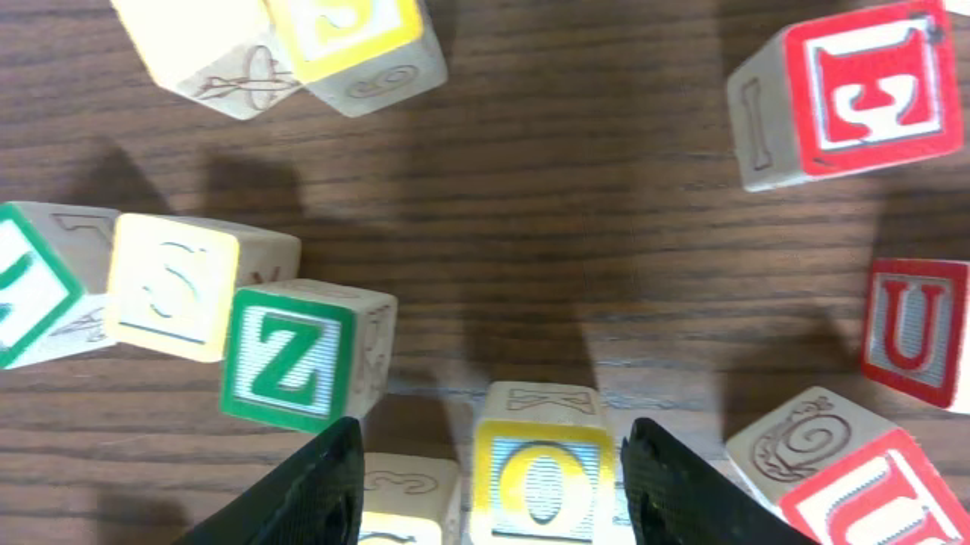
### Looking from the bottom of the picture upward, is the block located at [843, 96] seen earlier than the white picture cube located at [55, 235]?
No

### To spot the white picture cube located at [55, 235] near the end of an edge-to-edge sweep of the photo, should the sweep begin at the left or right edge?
Right

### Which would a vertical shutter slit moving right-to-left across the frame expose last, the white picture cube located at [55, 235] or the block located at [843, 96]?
The white picture cube

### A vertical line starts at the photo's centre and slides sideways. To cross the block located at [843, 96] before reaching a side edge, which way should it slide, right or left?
Right

